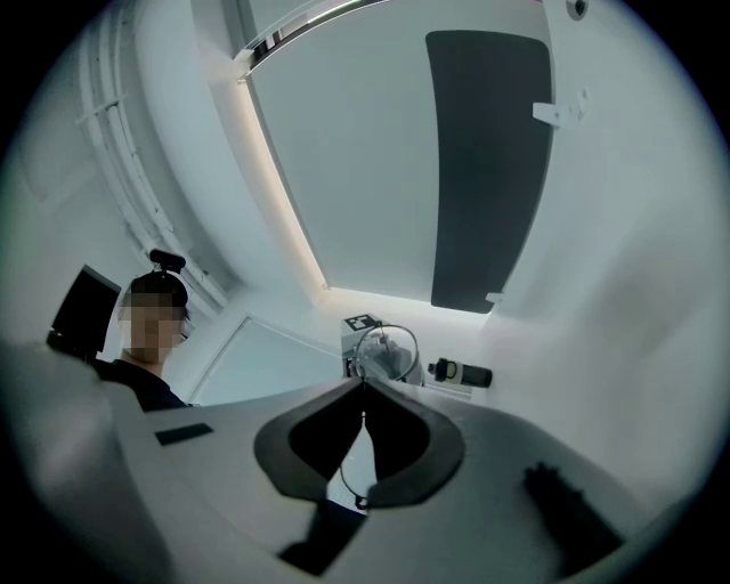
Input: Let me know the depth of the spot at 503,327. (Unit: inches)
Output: Its depth is about 19.0 in.
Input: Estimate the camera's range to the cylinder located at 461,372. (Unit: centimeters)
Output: Looks like 49.6 cm.
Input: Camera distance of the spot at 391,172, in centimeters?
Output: 54.3 cm, roughly.
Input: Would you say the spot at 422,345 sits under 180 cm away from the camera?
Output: yes
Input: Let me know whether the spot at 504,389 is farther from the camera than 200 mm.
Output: yes
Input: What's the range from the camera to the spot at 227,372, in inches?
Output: Somewhere near 39.1 in.
